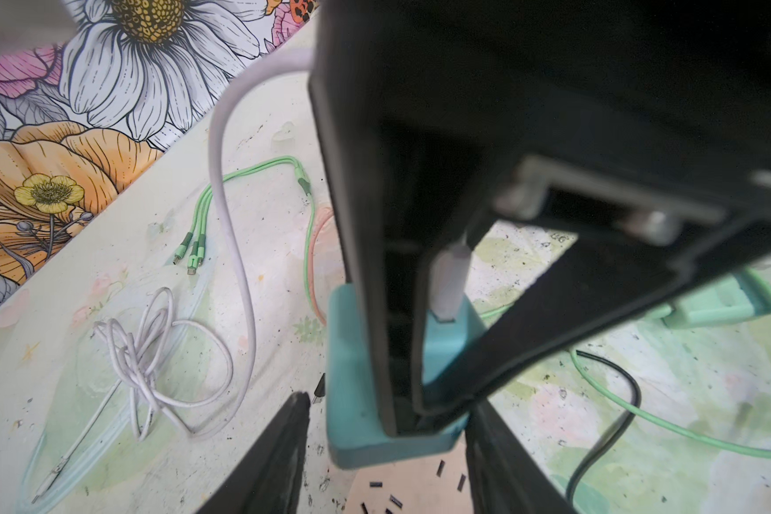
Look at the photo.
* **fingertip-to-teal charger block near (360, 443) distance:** 16 millimetres
